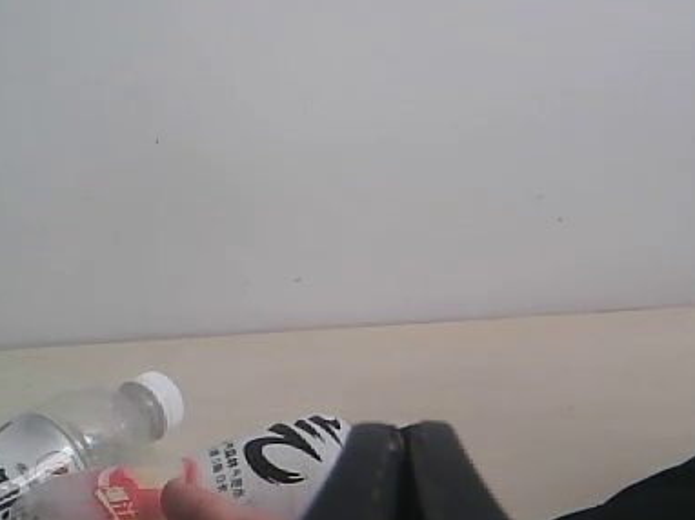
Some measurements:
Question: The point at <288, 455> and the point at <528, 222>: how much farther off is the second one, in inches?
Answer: 8.6 in behind.

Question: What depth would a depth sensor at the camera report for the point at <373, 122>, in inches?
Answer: Roughly 24.6 in.

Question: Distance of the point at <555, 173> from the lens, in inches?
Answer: Close to 24.9 in.

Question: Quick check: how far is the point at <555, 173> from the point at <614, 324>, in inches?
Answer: 4.7 in

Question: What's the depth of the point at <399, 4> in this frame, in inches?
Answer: 23.2 in from the camera.

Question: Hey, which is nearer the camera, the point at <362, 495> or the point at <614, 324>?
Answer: The point at <362, 495> is closest.

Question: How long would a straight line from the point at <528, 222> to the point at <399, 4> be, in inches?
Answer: They're about 7.2 in apart.

